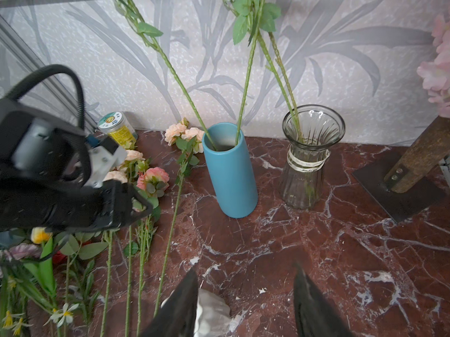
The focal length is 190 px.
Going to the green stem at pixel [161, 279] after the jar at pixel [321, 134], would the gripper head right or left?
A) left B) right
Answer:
A
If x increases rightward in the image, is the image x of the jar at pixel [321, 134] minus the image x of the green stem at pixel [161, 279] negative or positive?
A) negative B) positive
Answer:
B
